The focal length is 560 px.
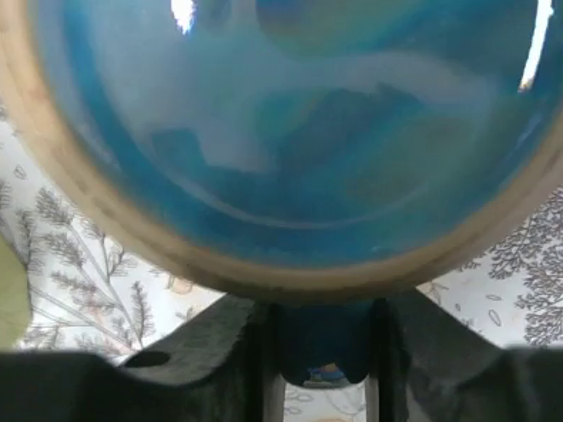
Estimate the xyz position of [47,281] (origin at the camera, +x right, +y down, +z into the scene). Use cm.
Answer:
(-8.8, 2.6, 22.0)

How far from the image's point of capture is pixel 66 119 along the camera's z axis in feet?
0.280

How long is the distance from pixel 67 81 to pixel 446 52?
0.182 feet

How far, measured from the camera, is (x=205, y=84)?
3.26 inches

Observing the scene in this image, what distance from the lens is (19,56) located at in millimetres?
82

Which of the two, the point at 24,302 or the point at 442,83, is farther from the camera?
the point at 24,302

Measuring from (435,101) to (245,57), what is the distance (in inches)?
1.13

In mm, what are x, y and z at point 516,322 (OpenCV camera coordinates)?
(95, 45, 219)

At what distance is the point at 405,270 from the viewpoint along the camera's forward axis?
9.1cm

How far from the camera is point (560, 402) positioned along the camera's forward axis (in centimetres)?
3.2

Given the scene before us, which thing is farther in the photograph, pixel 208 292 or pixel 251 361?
pixel 208 292

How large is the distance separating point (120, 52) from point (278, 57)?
2.3cm

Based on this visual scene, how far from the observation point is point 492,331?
221mm

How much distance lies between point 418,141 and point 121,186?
0.046 metres

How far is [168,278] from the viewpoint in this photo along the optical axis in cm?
21.7

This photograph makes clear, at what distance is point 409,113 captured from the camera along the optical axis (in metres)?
0.082

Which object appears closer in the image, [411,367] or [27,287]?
[411,367]

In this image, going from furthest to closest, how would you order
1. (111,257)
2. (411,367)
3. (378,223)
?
(111,257) → (378,223) → (411,367)

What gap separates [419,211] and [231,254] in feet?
0.101

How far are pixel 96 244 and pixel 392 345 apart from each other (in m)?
0.153

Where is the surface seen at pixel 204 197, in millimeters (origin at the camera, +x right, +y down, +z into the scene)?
(-12, -2, 89)

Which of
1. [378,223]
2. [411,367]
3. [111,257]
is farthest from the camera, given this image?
[111,257]

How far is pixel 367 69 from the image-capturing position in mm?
80
